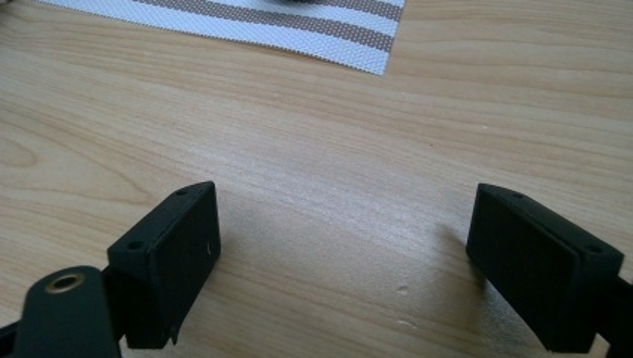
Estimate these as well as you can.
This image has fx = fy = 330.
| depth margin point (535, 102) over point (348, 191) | 2.1 cm |
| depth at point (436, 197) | 11.3 cm |
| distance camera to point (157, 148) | 12.2 cm |
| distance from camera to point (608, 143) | 12.4 cm |
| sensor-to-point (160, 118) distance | 12.9 cm |
